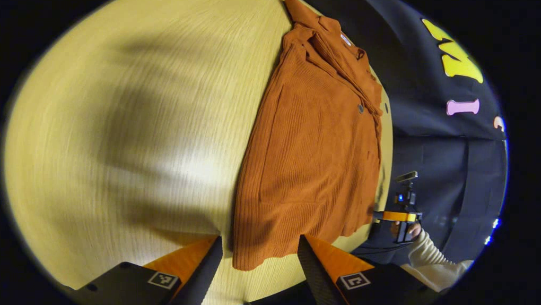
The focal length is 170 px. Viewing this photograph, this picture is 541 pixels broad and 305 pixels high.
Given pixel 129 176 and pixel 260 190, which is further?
pixel 260 190

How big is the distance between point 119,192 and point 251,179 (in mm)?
128

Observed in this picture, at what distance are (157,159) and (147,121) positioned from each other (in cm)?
3.7

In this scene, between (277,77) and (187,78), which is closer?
(187,78)

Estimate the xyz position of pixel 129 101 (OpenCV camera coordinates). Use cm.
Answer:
(-11.1, -5.2, 9.6)

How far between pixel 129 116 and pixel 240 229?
16.4cm

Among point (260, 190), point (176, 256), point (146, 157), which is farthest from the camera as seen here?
point (260, 190)

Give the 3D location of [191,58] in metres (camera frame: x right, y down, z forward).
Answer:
(-0.072, -0.105, 0.126)

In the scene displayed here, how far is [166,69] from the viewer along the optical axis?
4.44 inches

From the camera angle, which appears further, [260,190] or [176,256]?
[260,190]

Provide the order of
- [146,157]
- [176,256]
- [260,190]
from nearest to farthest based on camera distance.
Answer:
[176,256] < [146,157] < [260,190]

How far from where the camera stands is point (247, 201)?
0.17 metres

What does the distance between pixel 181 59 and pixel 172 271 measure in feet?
0.61

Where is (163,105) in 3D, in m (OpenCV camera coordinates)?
(-0.088, -0.047, 0.117)

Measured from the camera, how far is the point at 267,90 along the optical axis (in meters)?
0.18

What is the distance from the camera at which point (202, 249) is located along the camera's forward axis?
0.10m

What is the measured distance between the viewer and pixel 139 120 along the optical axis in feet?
0.34

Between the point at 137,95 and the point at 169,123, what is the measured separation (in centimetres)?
4.2

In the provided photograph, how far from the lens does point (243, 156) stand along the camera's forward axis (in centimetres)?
17.1

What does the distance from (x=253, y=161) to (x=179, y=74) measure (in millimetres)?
122

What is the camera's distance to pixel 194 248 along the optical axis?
0.10 m

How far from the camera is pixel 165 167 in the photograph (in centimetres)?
12.1

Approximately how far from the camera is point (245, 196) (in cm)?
16.5
